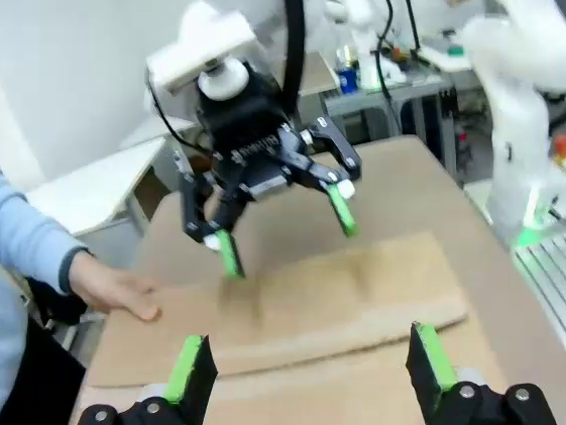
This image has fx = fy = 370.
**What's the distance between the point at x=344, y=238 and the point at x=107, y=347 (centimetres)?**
roughly 34.9cm

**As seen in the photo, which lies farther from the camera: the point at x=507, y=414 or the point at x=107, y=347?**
the point at x=107, y=347

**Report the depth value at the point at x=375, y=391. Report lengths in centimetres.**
roughly 22.2cm

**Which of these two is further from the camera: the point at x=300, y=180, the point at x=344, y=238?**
the point at x=344, y=238

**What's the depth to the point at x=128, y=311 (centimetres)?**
roughly 36.1cm

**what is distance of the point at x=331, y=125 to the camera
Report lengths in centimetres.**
roughly 30.0cm

